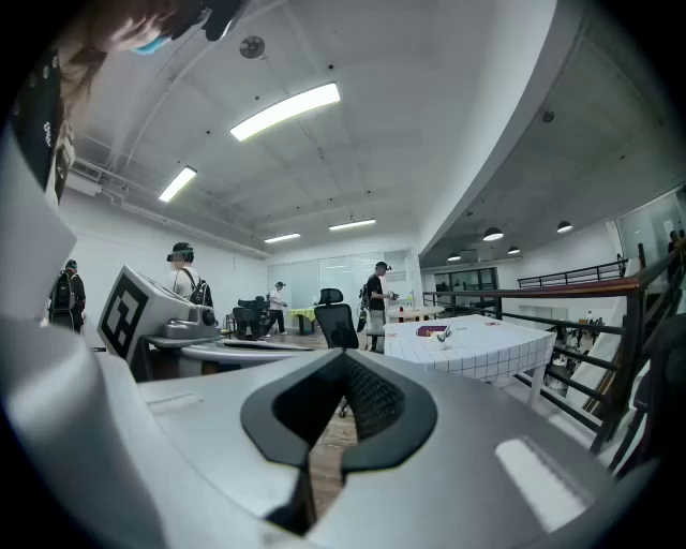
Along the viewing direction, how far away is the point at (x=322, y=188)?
Roughly 374 cm.

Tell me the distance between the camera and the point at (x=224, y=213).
It's roughly 400 cm from the lens.

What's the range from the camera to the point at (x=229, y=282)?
Depth: 445 cm.

